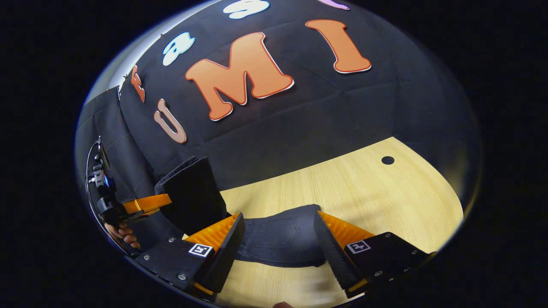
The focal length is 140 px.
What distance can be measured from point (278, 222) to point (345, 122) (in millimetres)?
456

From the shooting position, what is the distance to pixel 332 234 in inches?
3.58

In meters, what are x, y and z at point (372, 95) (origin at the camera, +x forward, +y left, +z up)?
(0.366, -0.366, 0.263)

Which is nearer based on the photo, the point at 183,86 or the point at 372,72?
the point at 372,72

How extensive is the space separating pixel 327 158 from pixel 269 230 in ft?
1.342

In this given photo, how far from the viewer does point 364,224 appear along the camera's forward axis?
0.263 m

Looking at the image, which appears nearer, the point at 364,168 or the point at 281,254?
the point at 281,254

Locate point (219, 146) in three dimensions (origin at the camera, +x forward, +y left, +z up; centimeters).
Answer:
(59.3, 25.3, 5.5)

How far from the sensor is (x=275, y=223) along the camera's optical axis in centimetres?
35.8

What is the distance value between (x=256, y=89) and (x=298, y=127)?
0.220m

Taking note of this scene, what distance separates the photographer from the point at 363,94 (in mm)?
372

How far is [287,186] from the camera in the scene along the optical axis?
55.5cm

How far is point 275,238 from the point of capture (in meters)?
0.307

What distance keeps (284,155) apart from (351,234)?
504 mm

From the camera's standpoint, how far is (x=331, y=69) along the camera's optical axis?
0.336 metres

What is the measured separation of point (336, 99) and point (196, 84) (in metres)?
0.537

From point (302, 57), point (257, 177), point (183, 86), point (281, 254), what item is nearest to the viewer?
point (281, 254)

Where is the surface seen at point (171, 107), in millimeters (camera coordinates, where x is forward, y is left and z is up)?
(479, 502, 274)

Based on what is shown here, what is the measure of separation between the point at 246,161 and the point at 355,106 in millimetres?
537

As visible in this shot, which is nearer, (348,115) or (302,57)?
(302,57)

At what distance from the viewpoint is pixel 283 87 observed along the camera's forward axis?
1.322ft

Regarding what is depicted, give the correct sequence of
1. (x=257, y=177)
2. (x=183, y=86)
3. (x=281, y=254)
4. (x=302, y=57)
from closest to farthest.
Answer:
(x=281, y=254) < (x=302, y=57) < (x=183, y=86) < (x=257, y=177)

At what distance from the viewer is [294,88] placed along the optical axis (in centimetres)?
40.0
